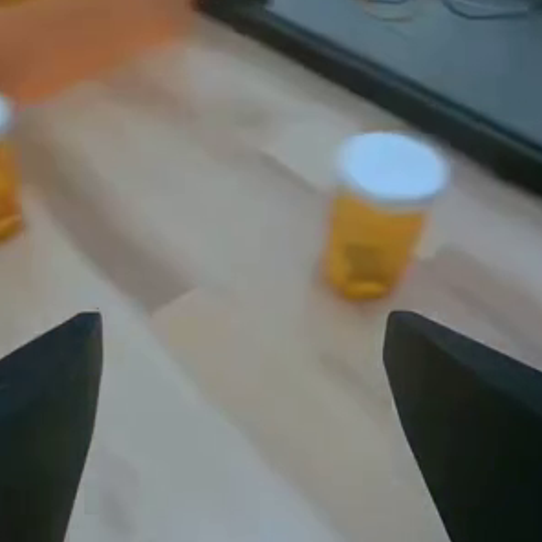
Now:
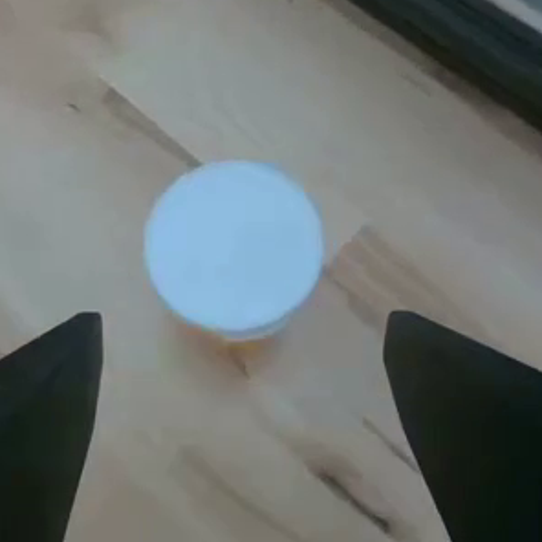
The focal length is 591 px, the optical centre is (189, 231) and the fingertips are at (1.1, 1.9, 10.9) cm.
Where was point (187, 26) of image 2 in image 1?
[317, 131]
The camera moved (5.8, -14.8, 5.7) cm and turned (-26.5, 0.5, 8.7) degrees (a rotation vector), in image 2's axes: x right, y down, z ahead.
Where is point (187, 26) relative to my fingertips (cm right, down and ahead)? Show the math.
Same point in image 1: (317, 131)
Lens distortion: small
With the camera's turn undone = (317, 131) rotated by (26.5, -0.5, -8.7) degrees = (296, -223)
Disparity in y = -223 - 26 = -249 px
Pixels from centre = -223 - 231 = -454 px
Depth = (focal length * move down - pixels from centre * move ahead) / disparity = (591 * (-14.8) - (-454) * 5.7) / (-249) = (-8746.8 - (-2587.8)) / (-249) = -6159 / (-249) = 24.7 cm
Right of the camera = (x - centre x) * depth / focal length = (187 - 189) * 24.7 / 591 = -0.1 cm
Down from the camera = (y - centre y) * depth / focal length = (26 - 231) * 24.7 / 591 = -8.6 cm
Offset = (right, down, depth) - fingertips = (-0.1, -8.6, 24.7) - (1.1, 1.9, 10.9) = (-1.2, -10.5, 13.8) cm
Would closing now pinch that exact spot? no
